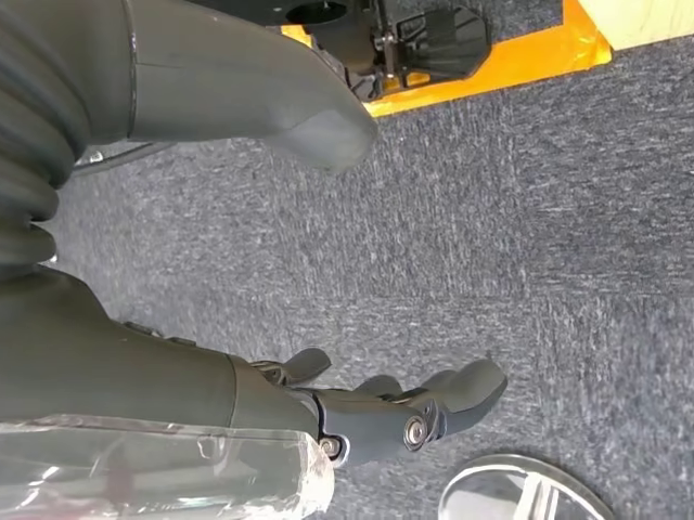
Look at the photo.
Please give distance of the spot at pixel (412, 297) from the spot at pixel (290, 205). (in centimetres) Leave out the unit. 30.9
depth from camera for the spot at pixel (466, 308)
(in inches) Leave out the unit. 30.3
